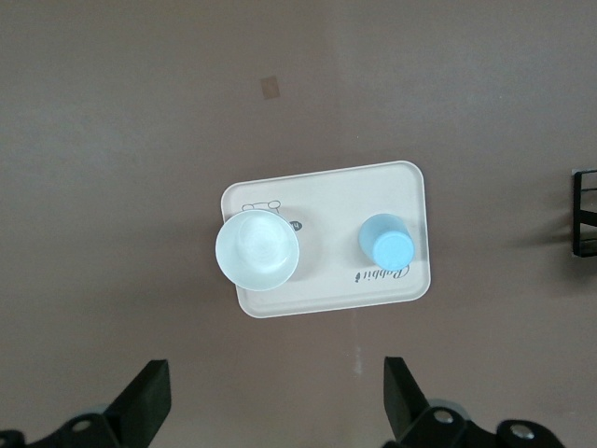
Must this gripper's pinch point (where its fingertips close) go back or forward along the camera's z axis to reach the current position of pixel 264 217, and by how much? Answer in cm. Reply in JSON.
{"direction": "forward", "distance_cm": 36.9}

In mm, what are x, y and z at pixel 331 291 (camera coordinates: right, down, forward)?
(48, 102, 582)

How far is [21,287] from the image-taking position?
600 millimetres

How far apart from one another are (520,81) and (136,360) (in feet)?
2.452

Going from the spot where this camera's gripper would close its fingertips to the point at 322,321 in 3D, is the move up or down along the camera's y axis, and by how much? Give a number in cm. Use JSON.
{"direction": "down", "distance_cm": 9.1}

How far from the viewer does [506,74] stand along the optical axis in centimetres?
50.9

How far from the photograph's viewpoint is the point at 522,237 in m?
0.556

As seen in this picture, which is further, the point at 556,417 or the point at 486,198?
the point at 556,417

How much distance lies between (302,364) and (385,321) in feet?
0.518

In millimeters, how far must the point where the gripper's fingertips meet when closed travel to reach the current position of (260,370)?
490

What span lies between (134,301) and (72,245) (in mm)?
135

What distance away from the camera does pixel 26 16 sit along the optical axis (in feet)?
1.688

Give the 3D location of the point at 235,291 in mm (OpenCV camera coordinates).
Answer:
(-107, 104, 589)

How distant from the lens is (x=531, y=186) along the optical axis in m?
0.540

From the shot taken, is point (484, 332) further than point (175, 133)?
Yes

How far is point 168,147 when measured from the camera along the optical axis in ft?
1.789

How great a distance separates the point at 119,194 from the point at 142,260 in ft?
0.363

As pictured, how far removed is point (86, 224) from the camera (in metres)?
0.574

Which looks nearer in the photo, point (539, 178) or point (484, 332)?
point (539, 178)

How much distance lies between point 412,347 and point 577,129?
1.354ft

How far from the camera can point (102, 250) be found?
58.2 centimetres

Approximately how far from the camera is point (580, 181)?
53.3 centimetres

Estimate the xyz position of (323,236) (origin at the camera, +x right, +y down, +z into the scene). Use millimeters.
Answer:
(34, 13, 565)

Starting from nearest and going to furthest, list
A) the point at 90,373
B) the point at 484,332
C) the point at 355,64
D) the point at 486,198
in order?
the point at 355,64 < the point at 486,198 < the point at 484,332 < the point at 90,373

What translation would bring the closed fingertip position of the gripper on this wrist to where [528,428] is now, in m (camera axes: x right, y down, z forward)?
(0.070, -0.009, -0.070)

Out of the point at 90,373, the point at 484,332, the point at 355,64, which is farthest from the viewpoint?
the point at 90,373

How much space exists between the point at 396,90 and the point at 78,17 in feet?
1.531
